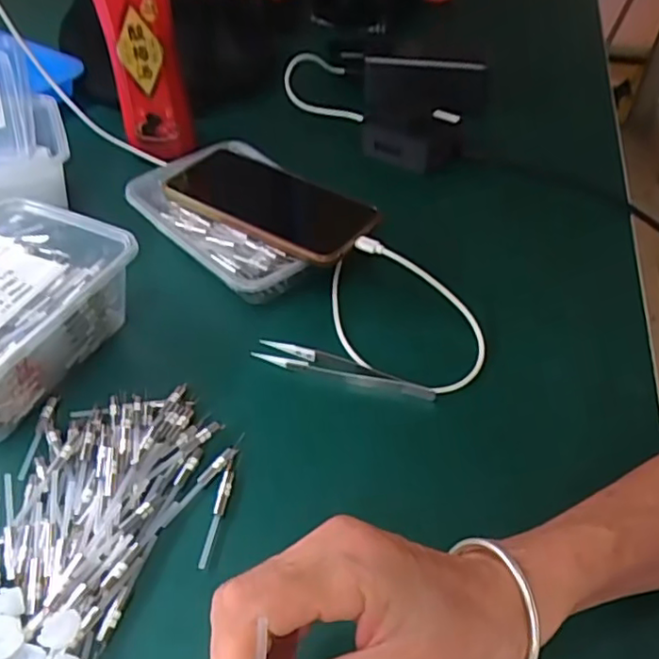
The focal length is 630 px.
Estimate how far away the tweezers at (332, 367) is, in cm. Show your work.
Edges: (253, 351), (433, 400)
Physical span across the view ~ 12.4 cm
Apparent span = sqrt((433 - 253)**2 + (400 - 351)**2) = 187 px
Distance = focal length * physical span / apparent span = 630 * 12.4 / 187 = 41.8 cm
